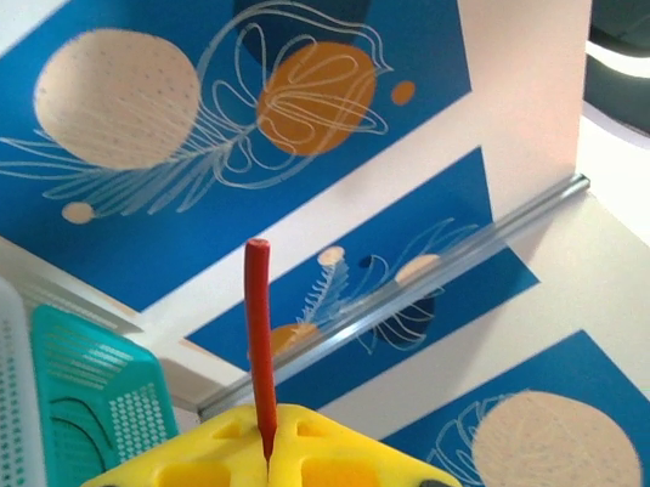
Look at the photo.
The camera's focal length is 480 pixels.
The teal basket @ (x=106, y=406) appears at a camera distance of 76.1 cm.
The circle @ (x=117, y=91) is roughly 16.8 cm across.
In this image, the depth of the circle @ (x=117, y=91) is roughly 50.2 cm.
